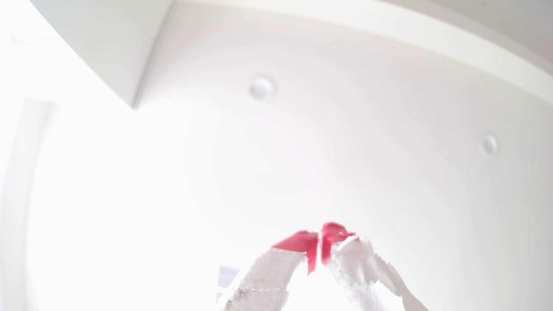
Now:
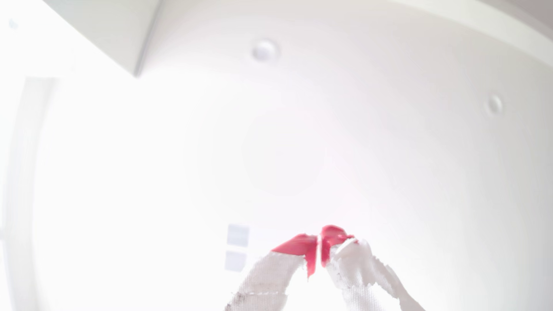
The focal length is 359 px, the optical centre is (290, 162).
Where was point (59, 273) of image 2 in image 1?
out of view
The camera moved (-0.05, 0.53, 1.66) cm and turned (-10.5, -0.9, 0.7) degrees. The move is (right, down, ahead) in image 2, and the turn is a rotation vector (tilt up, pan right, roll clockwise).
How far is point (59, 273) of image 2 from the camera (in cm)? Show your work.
Same point in image 1: out of view, so can't triangulate
Depth ≈ 43.7 cm
